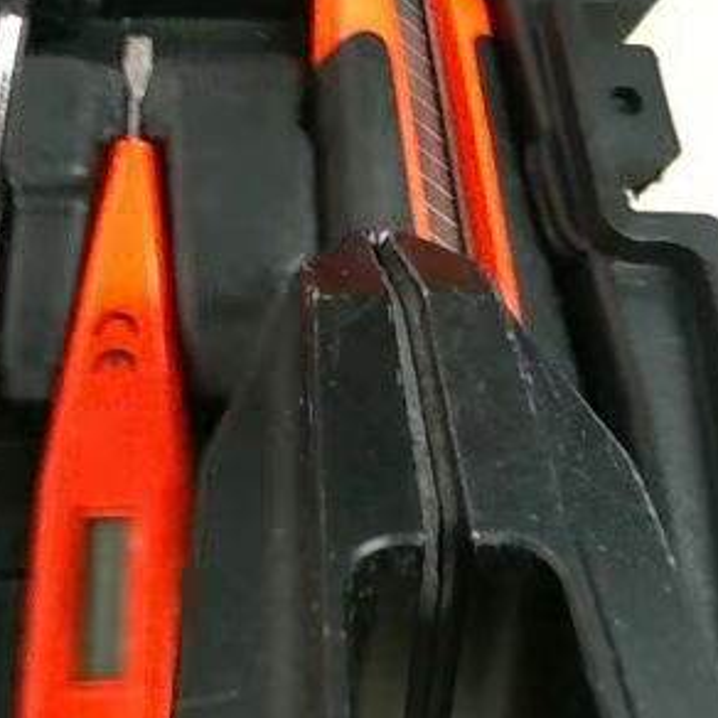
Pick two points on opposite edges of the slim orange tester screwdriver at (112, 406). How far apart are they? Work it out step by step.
True size ≈ 1.6 cm
Edges: (54, 402), (189, 413)
Size in pixels = √((189 − 54)² + (413 − 402)²) = 135 px
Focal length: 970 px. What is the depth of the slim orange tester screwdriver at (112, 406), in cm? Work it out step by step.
Distance from the camera = focal length × true size / size in pixels = 970 × 1.6 / 135 = 11.5 cm
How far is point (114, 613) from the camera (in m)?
0.104
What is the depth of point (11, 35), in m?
0.140
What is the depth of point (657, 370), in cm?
12.1
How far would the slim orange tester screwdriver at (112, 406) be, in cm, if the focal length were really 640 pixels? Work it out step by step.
Distance from the camera = focal length × true size / size in pixels = 640 × 1.6 / 135 = 7.6 cm
